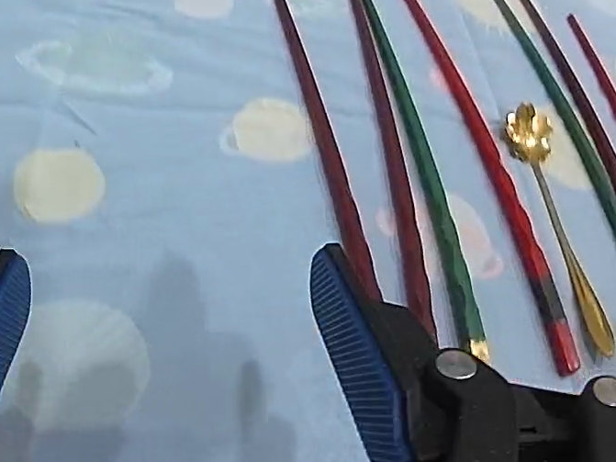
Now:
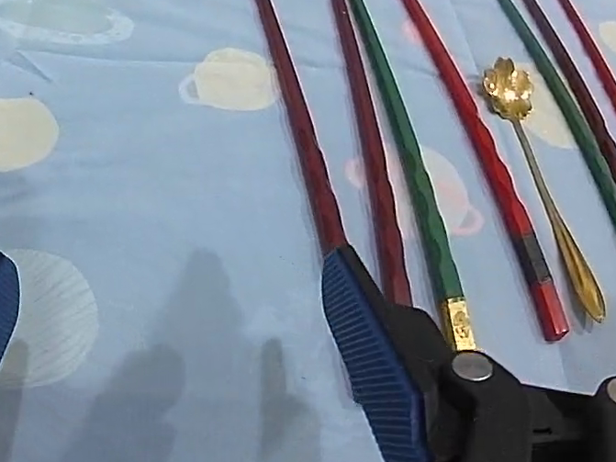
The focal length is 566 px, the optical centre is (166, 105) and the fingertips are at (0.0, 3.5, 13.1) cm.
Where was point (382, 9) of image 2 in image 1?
[410, 55]
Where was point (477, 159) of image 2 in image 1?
[499, 205]
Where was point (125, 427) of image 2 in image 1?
[159, 459]
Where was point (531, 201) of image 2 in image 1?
[548, 245]
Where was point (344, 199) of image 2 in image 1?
[376, 248]
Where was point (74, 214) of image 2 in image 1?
[120, 264]
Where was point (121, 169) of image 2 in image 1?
[165, 221]
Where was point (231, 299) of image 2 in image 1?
[271, 349]
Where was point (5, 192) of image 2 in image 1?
[54, 243]
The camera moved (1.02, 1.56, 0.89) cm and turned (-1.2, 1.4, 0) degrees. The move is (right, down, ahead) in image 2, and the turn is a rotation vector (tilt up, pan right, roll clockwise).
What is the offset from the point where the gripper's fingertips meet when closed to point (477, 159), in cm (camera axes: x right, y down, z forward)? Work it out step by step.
Match in image 1: (499, 205)
Lens distortion: too large to triangulate
Estimated depth ~ 19.5 cm
Right of the camera ~ 12.1 cm
Down from the camera ~ 2.1 cm
Offset = (right, down, depth) - fingertips = (12.1, 2.1, 19.5) - (0.0, 3.5, 13.1) = (12.1, -1.4, 6.4) cm
Would the fingertips close on that exact spot? no
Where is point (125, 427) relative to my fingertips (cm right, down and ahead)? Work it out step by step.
Match in image 1: (159, 459)
Lens distortion: too large to triangulate
Estimated depth ~ 13.7 cm
Right of the camera ~ -1.1 cm
Down from the camera ~ 8.8 cm
Offset = (right, down, depth) - fingertips = (-1.1, 8.8, 13.7) - (0.0, 3.5, 13.1) = (-1.1, 5.3, 0.6) cm
Would the fingertips close on that exact spot? no
